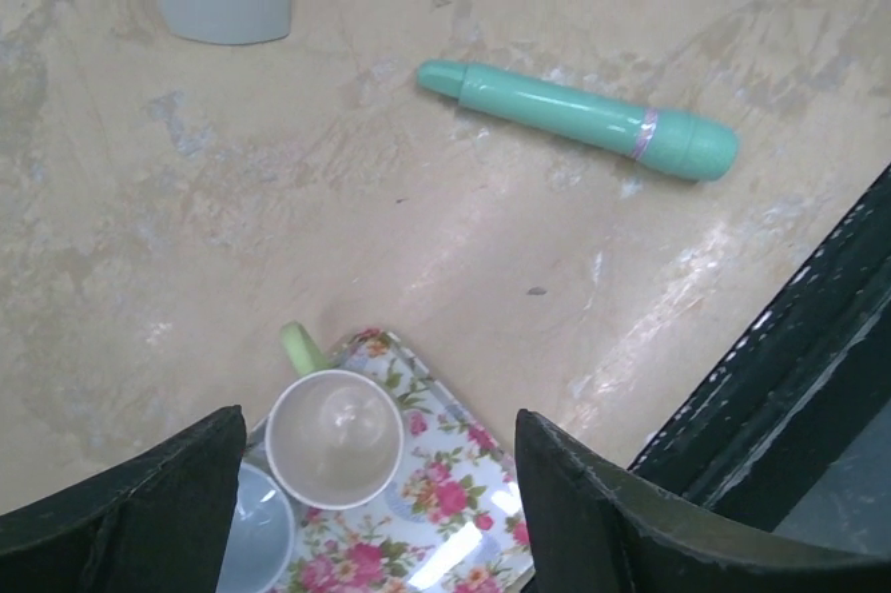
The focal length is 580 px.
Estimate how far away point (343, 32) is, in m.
0.44
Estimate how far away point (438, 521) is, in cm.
43.1
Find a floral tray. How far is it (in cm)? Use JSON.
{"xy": [406, 561], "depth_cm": 42.9}
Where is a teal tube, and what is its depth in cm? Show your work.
Position in the image: (673, 140)
Edge pixels: (422, 66), (733, 159)
Size in pixels = sqrt((733 - 422)^2 + (159 - 66)^2) = 325 px
True size: about 23.2 cm
Depth = focal length * true size / size in pixels = 580 * 23.2 / 325 = 41.4 cm
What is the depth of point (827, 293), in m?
0.43
